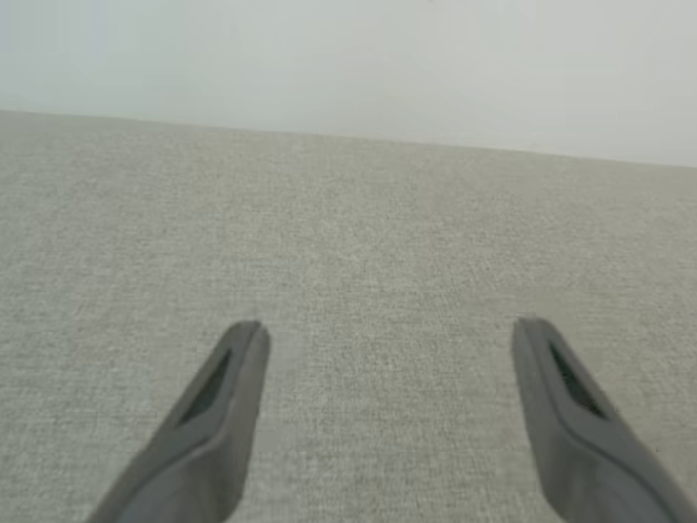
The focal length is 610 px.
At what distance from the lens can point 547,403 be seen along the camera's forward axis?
0.082 metres

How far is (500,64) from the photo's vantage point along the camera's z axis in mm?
546

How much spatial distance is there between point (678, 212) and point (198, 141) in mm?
279

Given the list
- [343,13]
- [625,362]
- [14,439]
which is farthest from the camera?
[343,13]

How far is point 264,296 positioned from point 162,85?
36.6cm

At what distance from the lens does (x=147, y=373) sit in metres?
0.203

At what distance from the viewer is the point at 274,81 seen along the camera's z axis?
0.540 meters

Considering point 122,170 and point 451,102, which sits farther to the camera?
point 451,102

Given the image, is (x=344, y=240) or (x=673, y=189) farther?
(x=673, y=189)

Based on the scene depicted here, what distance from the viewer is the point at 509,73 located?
55.0 cm

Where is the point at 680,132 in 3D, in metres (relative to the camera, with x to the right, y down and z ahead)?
(0.334, -0.130, 0.600)

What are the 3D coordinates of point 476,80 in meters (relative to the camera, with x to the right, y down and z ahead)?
(0.117, -0.166, 0.552)

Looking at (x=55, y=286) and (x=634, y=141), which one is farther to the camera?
(x=634, y=141)

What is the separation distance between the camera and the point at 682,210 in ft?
1.113

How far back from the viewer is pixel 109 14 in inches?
19.69

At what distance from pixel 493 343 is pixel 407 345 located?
0.033 metres

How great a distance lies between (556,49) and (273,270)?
1.352 feet

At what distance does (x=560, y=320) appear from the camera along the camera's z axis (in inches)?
9.48

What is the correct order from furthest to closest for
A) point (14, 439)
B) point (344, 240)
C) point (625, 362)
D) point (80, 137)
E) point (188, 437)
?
point (80, 137) > point (344, 240) > point (625, 362) > point (14, 439) > point (188, 437)

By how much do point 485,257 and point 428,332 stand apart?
61 mm

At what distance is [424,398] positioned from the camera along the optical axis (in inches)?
8.01

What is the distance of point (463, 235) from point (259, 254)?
96 mm

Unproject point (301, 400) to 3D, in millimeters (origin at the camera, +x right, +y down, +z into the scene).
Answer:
(-15, 44, 199)
